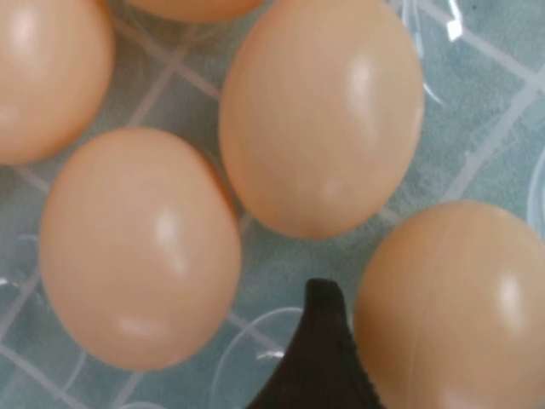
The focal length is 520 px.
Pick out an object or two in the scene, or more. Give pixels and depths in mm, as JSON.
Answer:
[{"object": "egg", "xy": [452, 307], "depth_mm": 101}]

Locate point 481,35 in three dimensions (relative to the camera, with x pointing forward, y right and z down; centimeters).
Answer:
(13.4, 5.3, -4.5)

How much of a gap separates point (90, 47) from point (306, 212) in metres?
0.062

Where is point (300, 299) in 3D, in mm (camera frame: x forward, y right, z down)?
(145, 7, 25)

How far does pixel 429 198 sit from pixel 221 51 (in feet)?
0.230

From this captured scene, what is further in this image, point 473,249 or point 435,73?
point 435,73

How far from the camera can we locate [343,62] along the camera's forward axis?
4.05 inches

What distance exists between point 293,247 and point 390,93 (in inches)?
2.13

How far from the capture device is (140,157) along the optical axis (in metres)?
0.115

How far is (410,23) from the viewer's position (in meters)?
0.136

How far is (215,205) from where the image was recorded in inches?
4.73

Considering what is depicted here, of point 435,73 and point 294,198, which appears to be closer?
point 294,198

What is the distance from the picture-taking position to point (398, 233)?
116mm

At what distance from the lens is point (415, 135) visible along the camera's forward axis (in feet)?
0.373

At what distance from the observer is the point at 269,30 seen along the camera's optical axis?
0.346ft

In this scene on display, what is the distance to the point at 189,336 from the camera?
0.383 ft

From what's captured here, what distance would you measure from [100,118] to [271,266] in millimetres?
66
